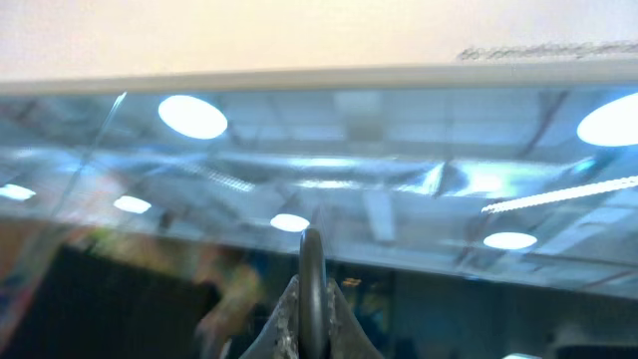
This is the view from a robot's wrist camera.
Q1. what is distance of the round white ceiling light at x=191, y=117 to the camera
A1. 444 mm.

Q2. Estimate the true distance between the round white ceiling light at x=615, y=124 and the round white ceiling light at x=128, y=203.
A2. 916 mm.

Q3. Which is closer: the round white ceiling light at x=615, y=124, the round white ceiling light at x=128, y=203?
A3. The round white ceiling light at x=615, y=124.

